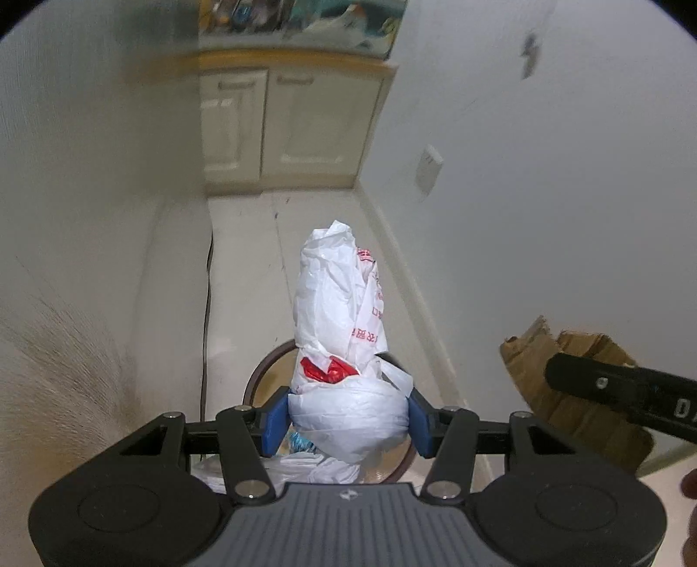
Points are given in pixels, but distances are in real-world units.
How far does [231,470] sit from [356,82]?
1.02 meters

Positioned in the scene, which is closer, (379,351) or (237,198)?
(379,351)

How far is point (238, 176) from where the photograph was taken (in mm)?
952

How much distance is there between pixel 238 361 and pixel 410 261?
0.51m

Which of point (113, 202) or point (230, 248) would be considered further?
point (230, 248)

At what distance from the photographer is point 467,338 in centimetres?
66.3

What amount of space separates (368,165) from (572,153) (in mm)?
767

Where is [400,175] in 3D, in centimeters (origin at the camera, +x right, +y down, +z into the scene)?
(14.6, -39.7, 83.4)

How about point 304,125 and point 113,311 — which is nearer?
point 113,311

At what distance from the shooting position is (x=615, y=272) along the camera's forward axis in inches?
12.63

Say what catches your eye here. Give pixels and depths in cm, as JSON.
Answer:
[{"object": "white plastic bag", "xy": [343, 314], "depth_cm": 15.1}, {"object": "white wall", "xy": [544, 196], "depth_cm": 42.0}]

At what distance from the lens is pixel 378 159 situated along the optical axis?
3.091 ft

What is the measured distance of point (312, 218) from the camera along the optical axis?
1.02m

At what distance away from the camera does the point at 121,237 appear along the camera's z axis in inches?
9.82

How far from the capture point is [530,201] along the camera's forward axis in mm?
449

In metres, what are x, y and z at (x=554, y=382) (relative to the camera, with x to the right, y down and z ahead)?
(0.108, 0.033, 0.142)

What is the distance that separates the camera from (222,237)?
895 mm

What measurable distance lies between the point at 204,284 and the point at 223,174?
446 millimetres
